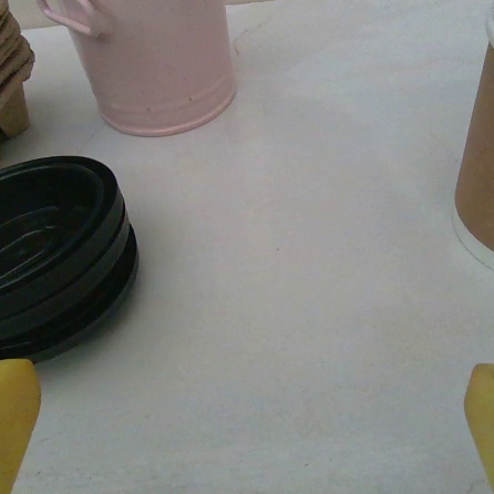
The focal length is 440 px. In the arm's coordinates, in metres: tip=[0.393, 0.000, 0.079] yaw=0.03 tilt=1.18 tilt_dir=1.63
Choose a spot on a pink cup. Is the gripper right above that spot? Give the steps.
Pink cup: pixel (146, 22)
Where the gripper would land: (266, 460)
Gap right in the image ≈ -0.051 m
Gap up in the image ≈ 0.177 m
Image right, in the arm's axes = (cos(yaw), sin(yaw)) = (cos(0.03), sin(0.03)) = (1.000, 0.030)
Image up, in the arm's axes = (-sin(yaw), cos(yaw)) = (-0.030, 1.000)
Move = gap right × image right + gap up × image up = -0.051 × (1.000, 0.030) + 0.177 × (-0.030, 1.000) = (-0.056, 0.175) m
New position = tip + move = (0.393, 0.000) + (-0.056, 0.175) = (0.337, 0.175) m
Distance to move = √((-0.056)² + 0.175²) = 0.184 m
Lined up (within 0.02 m)? 0.184 ≥ 0.02, so no
